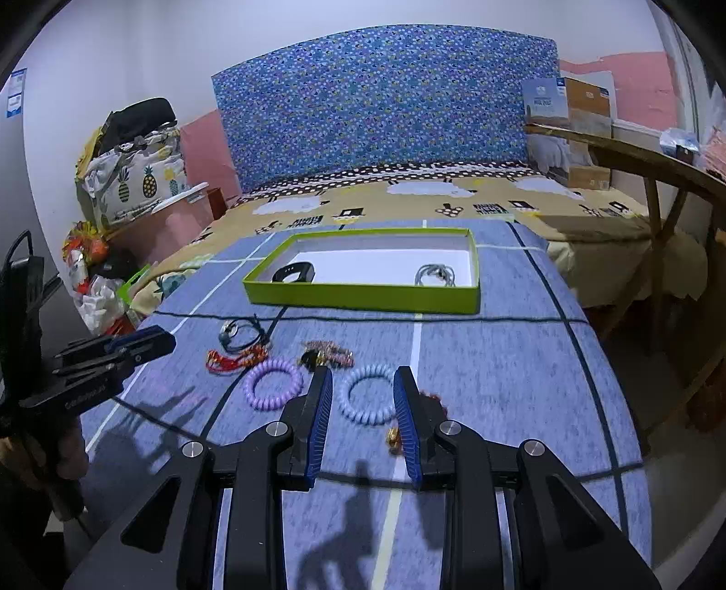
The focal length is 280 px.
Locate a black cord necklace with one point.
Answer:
[242,336]

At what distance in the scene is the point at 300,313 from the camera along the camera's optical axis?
31.2cm

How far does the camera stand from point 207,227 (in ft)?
3.56

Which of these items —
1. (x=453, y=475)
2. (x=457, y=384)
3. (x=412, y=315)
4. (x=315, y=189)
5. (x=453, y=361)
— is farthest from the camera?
(x=315, y=189)

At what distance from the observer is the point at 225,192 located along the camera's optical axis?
1515 millimetres

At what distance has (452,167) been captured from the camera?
1.26 metres

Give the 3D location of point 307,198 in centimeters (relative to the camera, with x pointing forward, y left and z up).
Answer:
(111.6, 23.2, 40.5)

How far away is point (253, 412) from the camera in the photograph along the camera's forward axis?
20.3 centimetres

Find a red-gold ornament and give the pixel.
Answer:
(394,437)

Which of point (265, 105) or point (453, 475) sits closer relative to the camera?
point (453, 475)

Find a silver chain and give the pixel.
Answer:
[437,271]

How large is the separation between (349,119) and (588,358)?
1.47 meters

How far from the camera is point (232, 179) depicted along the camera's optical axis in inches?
57.88

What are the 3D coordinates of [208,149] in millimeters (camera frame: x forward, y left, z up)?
(1362, 939, 896)

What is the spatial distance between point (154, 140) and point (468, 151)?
150.9 centimetres

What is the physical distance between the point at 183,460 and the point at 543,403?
0.22 m

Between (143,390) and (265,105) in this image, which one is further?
(265,105)

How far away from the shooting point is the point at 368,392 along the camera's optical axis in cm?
21.1

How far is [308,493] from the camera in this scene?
143 mm

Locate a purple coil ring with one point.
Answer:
(274, 383)

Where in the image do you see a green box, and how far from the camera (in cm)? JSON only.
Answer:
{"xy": [363, 297], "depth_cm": 29.1}

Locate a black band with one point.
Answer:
(294, 273)

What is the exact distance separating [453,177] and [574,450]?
1231 mm
